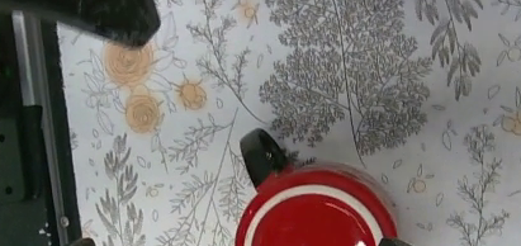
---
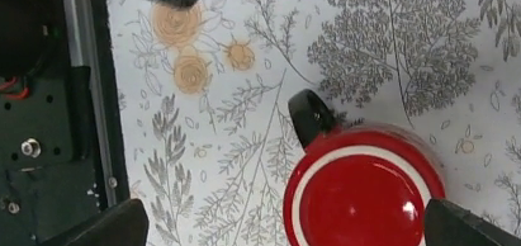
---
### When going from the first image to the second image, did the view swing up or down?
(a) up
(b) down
b

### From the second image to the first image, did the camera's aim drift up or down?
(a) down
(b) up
b

